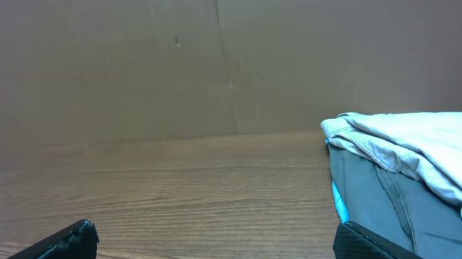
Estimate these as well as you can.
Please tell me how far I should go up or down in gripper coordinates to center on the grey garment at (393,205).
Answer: Down 10.9 centimeters.
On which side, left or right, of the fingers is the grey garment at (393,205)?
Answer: Right.
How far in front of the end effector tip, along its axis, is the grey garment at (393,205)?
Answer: Approx. 15.3 centimeters.
